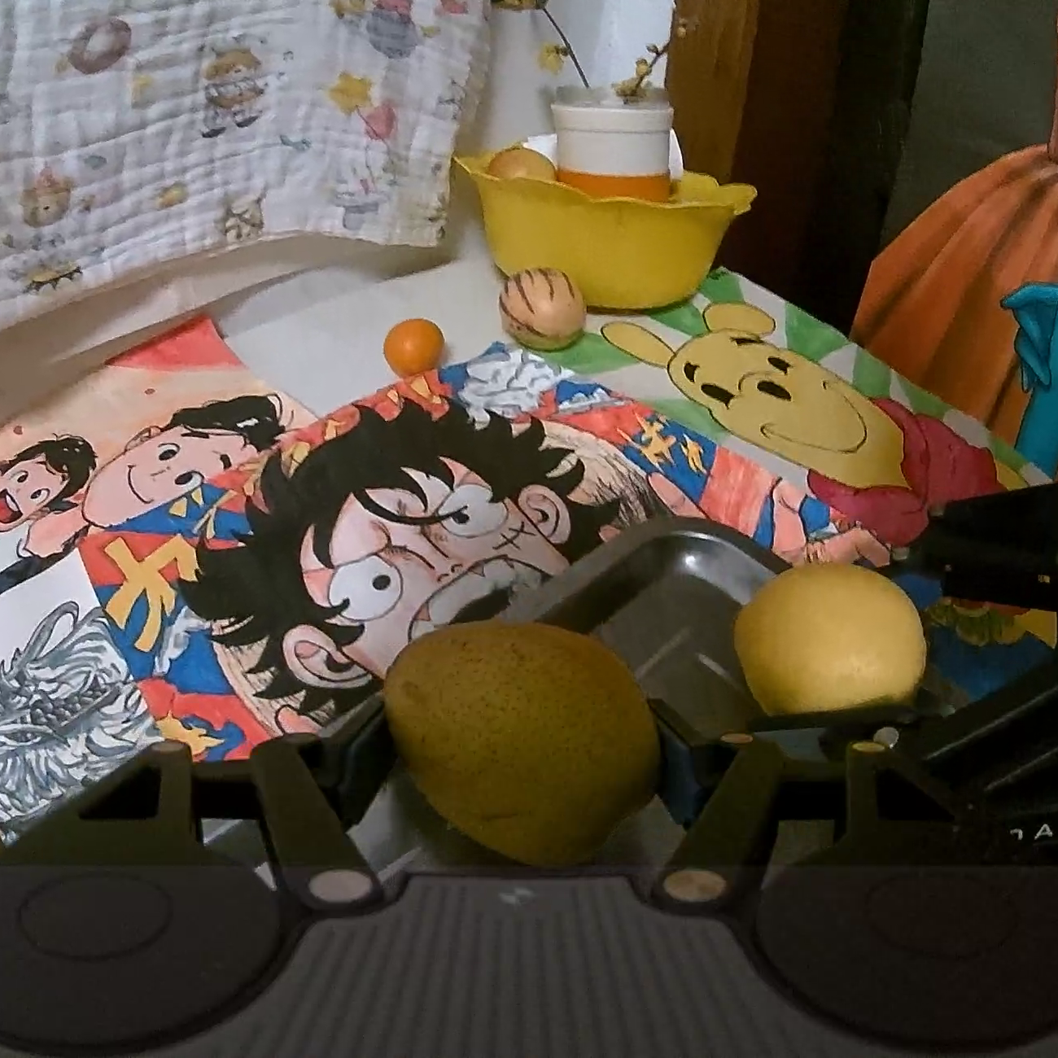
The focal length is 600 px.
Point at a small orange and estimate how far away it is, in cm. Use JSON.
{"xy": [415, 347], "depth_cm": 31.7}
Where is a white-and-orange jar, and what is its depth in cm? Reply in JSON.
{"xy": [614, 151], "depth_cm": 32.6}
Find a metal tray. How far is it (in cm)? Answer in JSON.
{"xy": [684, 570], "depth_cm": 23.5}
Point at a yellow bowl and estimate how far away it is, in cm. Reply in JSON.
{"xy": [602, 237], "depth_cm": 34.0}
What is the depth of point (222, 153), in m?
0.264
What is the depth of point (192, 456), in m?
0.276
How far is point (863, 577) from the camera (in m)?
0.162
